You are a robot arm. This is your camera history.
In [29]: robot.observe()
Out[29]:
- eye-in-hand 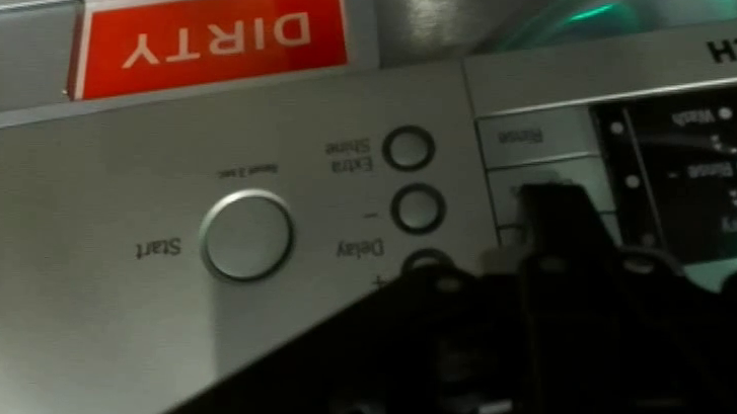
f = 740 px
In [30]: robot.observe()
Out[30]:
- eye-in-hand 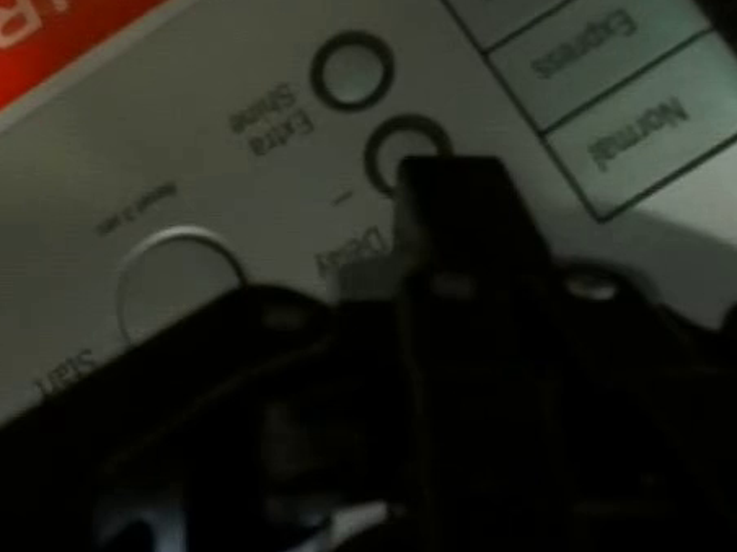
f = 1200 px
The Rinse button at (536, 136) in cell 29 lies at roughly 187 mm from the camera.
